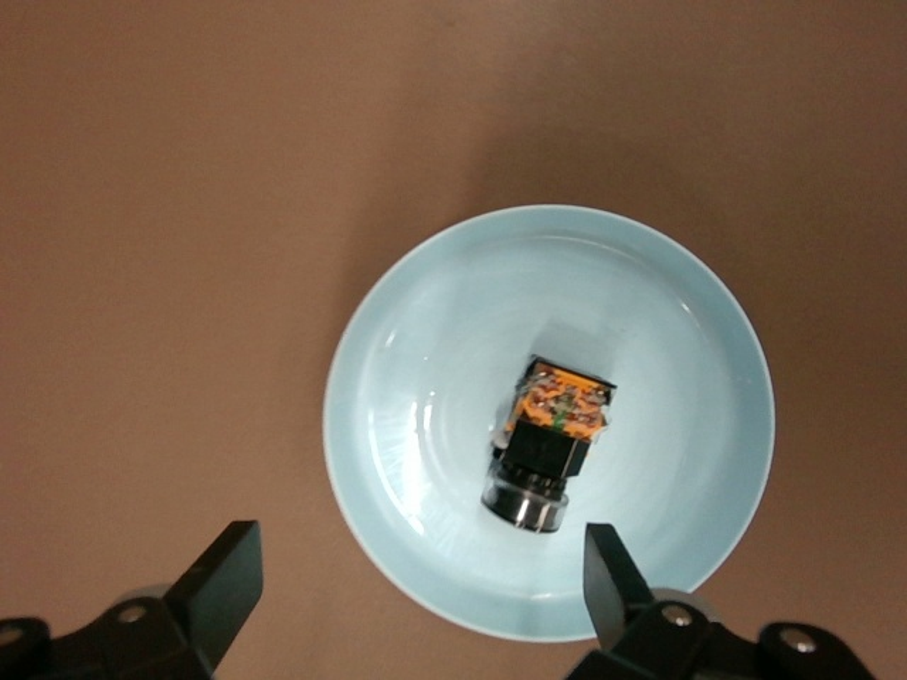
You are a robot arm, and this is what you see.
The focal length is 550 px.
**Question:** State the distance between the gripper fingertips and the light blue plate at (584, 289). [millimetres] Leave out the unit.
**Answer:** 127

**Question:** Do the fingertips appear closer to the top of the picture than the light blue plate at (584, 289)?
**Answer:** no

